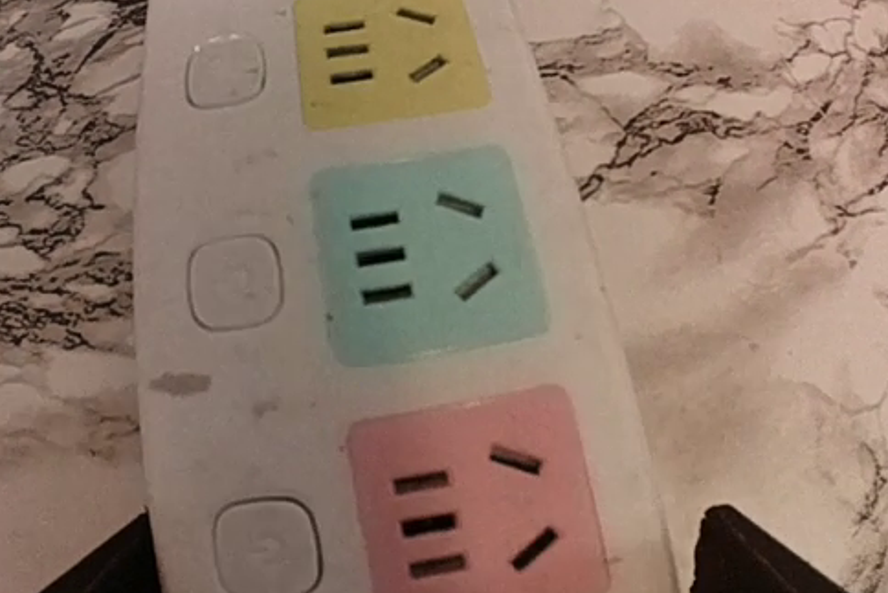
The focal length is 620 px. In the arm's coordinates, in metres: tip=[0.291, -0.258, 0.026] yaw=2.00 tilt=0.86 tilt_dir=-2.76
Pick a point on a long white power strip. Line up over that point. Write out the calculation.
Long white power strip: pixel (382, 239)
Going straight down, the gripper lands at: (435, 555)
Gap right in the picture ≈ -0.008 m
Gap up in the picture ≈ 0.049 m
Picture right, in the arm's axes = (cos(yaw), sin(yaw)) = (cos(2.00), sin(2.00)) = (-0.416, 0.909)
Picture up, in the arm's axes = (-sin(yaw), cos(yaw)) = (-0.909, -0.416)
Move = gap right × picture right + gap up × picture up = -0.008 × (-0.416, 0.909) + 0.049 × (-0.909, -0.416) = (-0.041, -0.028) m
Goal = tip + move = (0.291, -0.258) + (-0.041, -0.028) = (0.250, -0.286) m
Length of the move = √((-0.041)² + (-0.028)²) = 0.050 m
Already lined up (within 0.02 m)? 0.050 ≥ 0.02, so no
